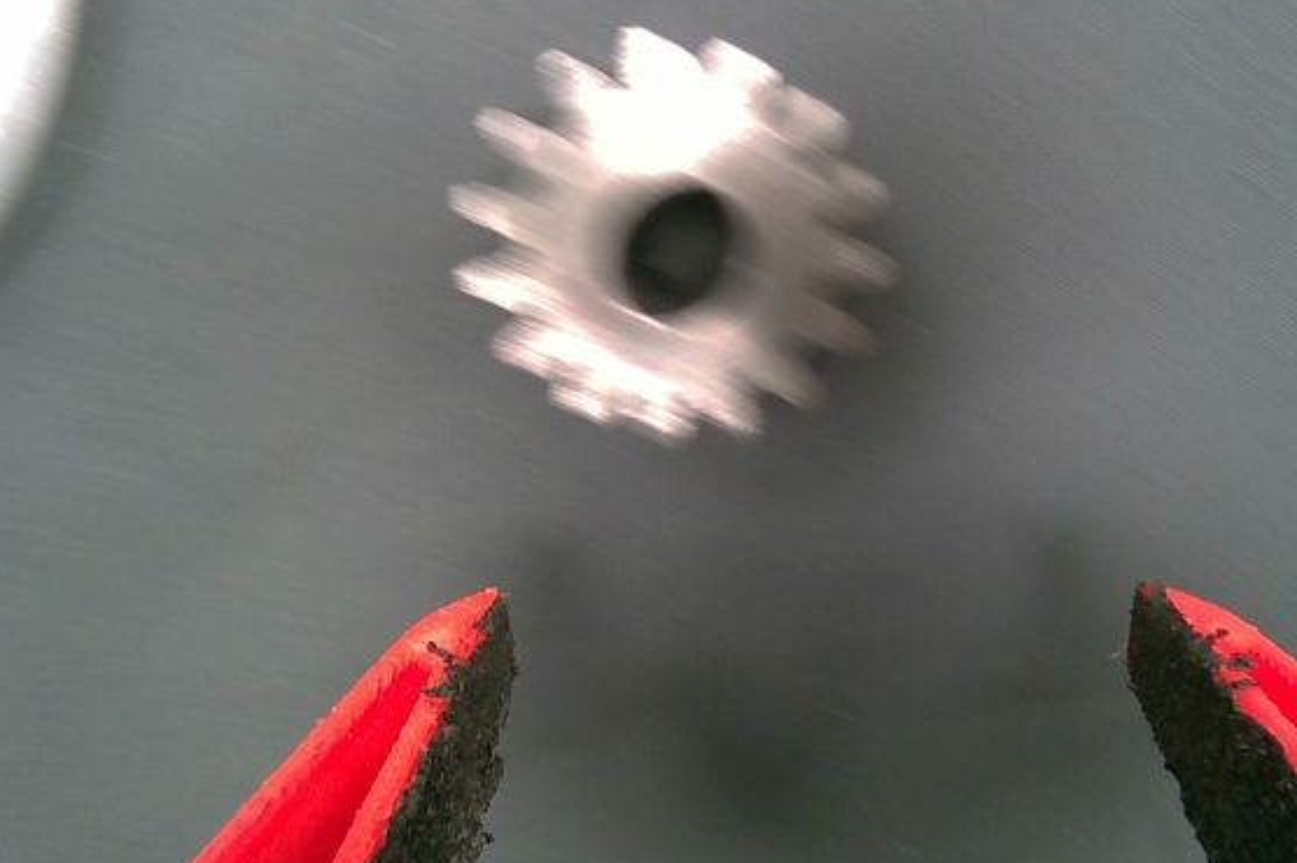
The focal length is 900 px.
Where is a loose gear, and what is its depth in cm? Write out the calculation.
Pixel: (675, 264)
Endpoints: (607, 422), (738, 53)
Apparent size = √((738 - 607)² + (422 - 53)²) = 392 px
True size ≈ 5.0 cm
Depth = focal length · true size / apparent size = 900 · 5.0 / 392 = 11.5 cm
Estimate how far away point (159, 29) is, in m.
0.104
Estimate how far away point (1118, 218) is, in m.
0.120
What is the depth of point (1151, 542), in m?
0.138
